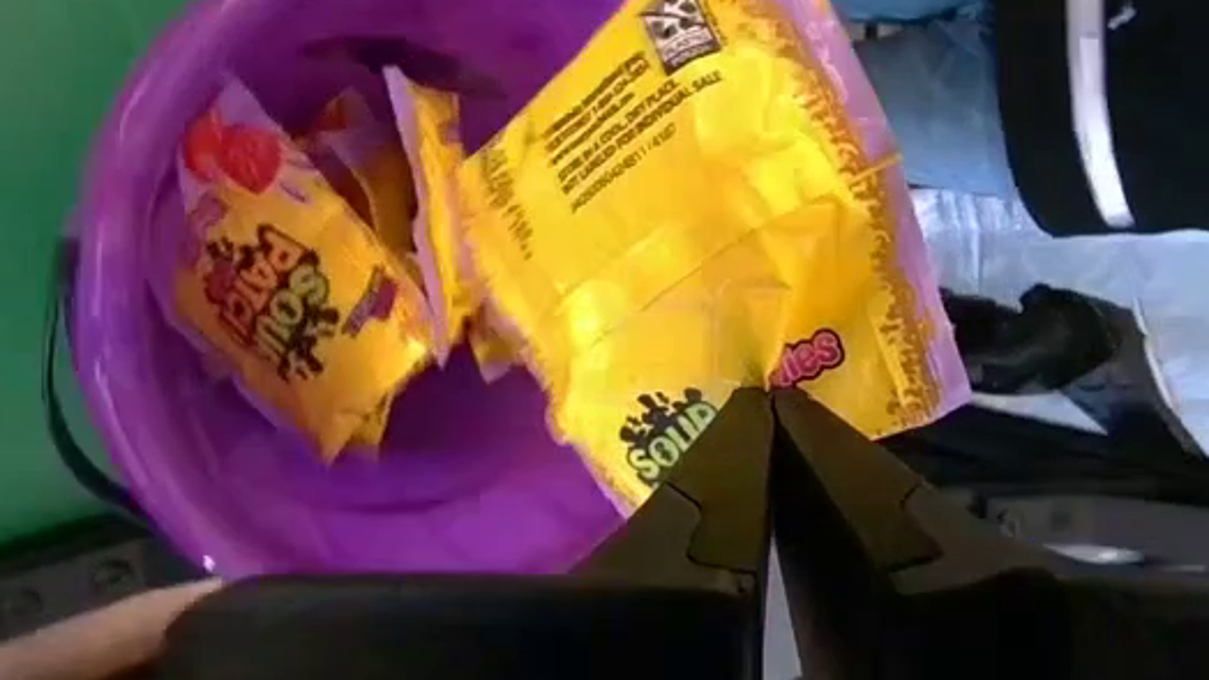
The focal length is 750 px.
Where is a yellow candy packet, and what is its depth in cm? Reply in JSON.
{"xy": [688, 222], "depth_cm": 11.2}
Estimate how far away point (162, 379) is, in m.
0.131
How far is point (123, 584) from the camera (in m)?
0.226
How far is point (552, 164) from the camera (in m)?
0.122
